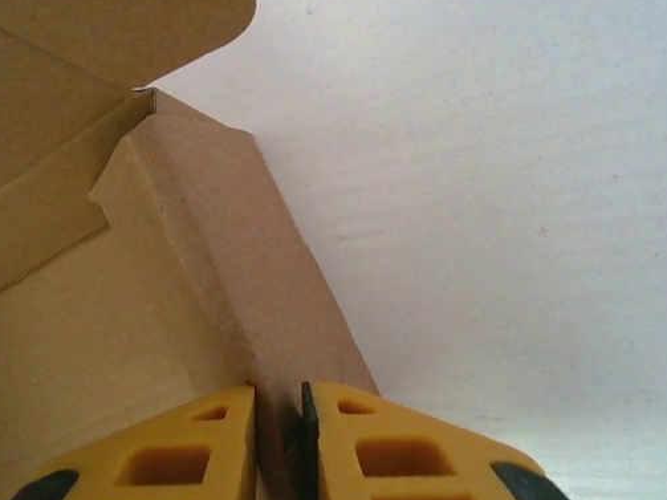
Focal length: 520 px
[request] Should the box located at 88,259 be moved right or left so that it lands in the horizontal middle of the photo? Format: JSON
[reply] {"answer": "right"}
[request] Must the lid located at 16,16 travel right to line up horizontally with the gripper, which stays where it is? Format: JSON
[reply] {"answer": true}
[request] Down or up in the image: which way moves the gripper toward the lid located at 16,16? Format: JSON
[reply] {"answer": "up"}
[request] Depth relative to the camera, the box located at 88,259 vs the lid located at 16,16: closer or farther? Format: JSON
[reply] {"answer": "farther"}
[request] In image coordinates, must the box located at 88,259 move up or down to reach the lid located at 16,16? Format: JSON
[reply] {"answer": "up"}
